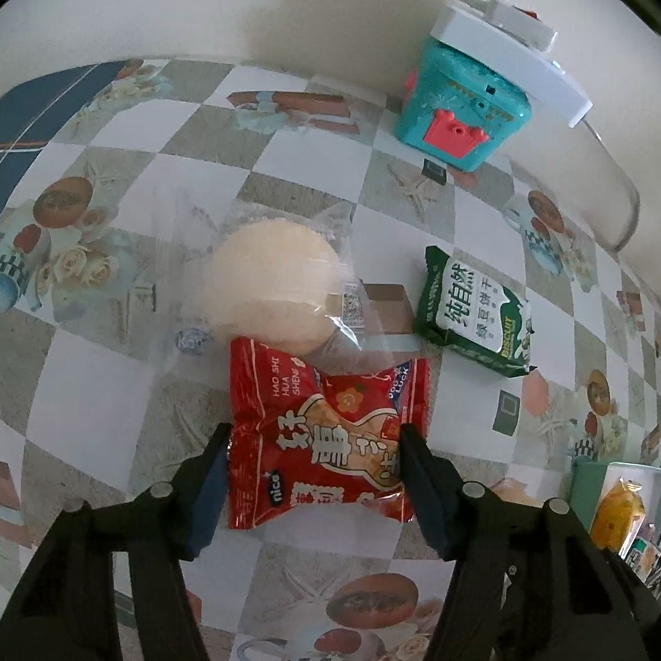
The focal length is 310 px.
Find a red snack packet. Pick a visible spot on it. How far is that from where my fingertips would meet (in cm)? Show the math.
Where the fingertips would meet: pixel (313, 431), depth ≈ 13.1 cm
Red snack packet: pixel (313, 437), depth ≈ 10.3 cm
Forward = object depth - fingertip depth = 10.3 - 13.1 = -2.8 cm
Right of the fingertips ≈ 0.0 cm
Down from the fingertips ≈ -0.5 cm
Total distance = √(forward² + right² + down²) = √((-2.8)² + 0.0² + (-0.5)²) = 2.8 cm
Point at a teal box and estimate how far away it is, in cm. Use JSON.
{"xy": [460, 111], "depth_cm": 14.2}
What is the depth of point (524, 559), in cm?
5.6
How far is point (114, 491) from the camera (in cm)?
11.2
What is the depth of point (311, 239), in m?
0.112
